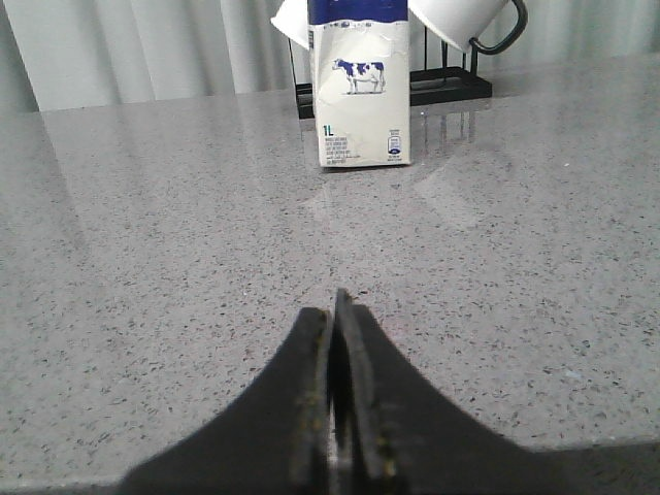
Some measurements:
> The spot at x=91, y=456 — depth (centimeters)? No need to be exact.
19 cm.
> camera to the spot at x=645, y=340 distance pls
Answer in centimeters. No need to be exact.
21 cm.
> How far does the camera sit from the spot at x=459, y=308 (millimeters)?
242 mm.
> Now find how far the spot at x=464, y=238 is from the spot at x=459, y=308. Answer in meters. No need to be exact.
0.07 m.
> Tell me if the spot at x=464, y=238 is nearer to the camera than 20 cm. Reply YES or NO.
NO.
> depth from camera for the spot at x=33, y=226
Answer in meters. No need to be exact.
0.38 m.
